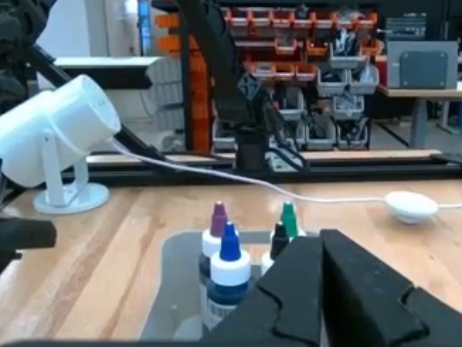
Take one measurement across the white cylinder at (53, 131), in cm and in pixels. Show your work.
Real size ≈ 10.0 cm
Edges: (33, 98), (73, 163)
Size in the image = √((73 - 33)² + (163 - 98)²) = 76 px
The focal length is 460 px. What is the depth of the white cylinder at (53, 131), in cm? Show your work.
Distance = focal length × real size / size in the image = 460 × 10.0 / 76 = 60.5 cm
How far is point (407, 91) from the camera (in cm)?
220.0
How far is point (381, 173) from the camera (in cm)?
75.9
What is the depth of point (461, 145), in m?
3.424
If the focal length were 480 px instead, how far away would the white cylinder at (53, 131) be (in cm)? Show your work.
Distance = focal length × real size / size in the image = 480 × 10.0 / 76 = 63.2 cm
